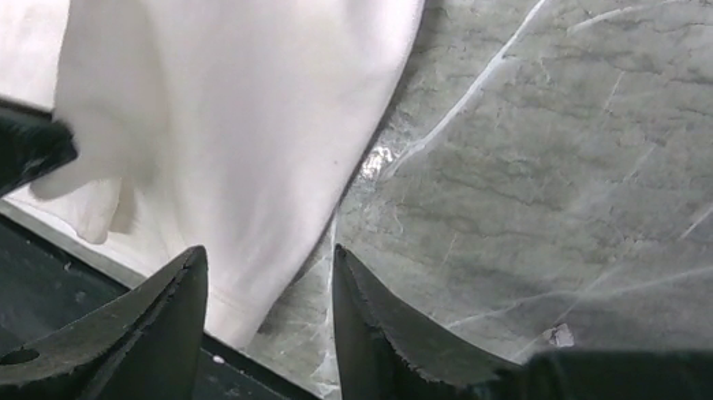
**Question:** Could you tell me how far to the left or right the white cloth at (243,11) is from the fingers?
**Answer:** Best guess: 1.1 cm left.

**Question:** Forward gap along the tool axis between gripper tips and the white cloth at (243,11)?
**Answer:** The white cloth at (243,11) is 9.0 cm ahead.

